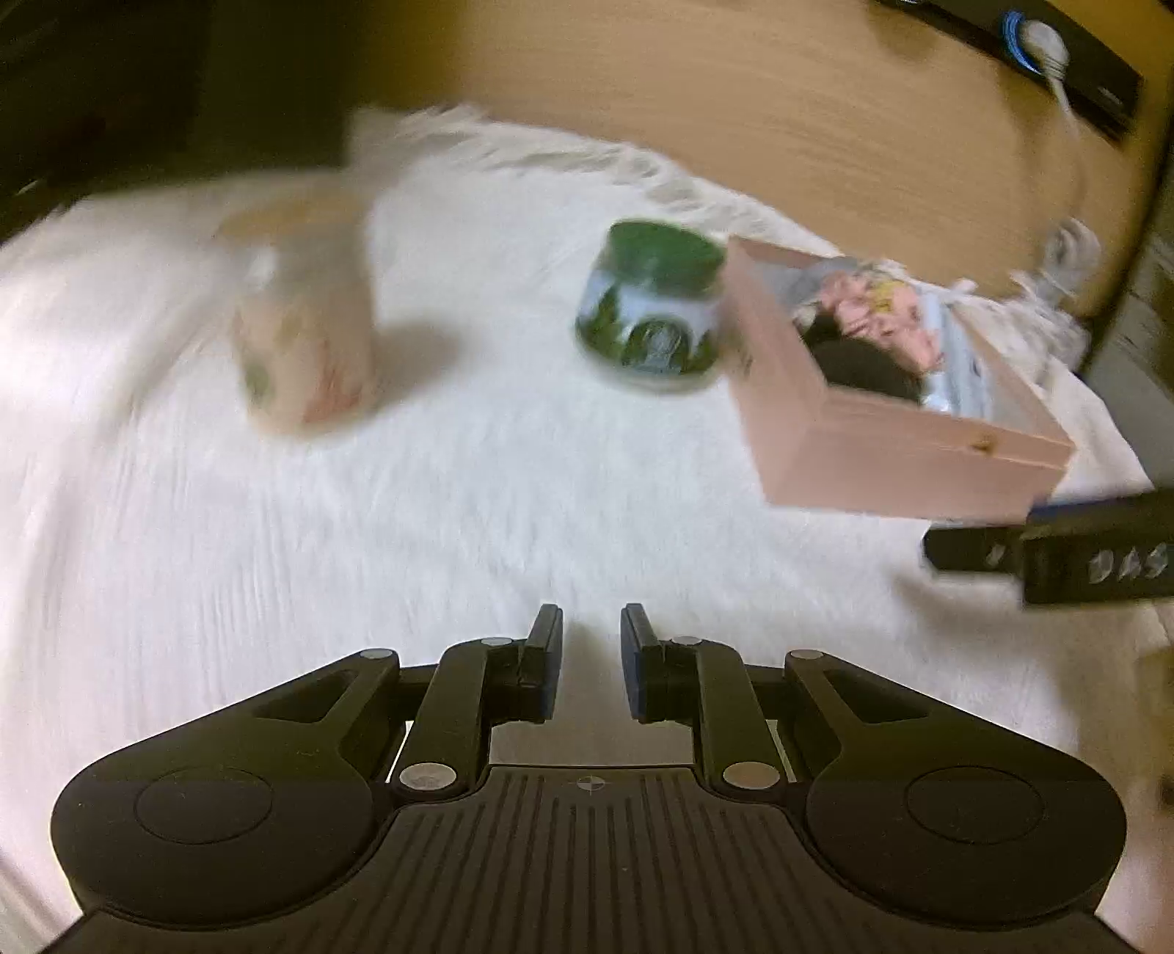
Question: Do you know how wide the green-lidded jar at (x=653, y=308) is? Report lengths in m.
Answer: That'd be about 0.074 m.

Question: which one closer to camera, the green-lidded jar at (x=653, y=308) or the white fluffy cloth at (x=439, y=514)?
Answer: The white fluffy cloth is closest.

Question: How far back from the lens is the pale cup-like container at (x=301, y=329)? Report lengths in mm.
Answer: 202 mm from the camera.

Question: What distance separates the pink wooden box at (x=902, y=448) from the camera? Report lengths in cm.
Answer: It's roughly 22.7 cm from the lens.

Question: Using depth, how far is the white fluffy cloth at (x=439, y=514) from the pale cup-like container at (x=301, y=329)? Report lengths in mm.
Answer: Around 99 mm.

